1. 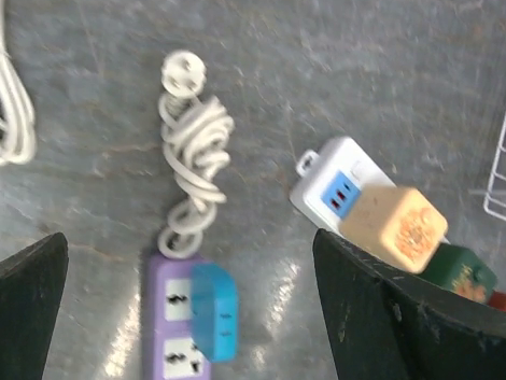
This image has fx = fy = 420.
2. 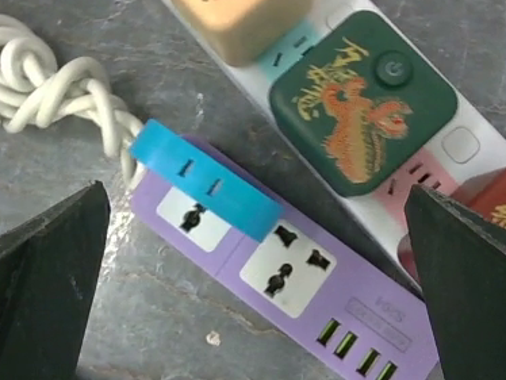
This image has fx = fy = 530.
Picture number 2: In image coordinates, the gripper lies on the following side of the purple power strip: left.
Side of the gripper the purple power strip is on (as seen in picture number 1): left
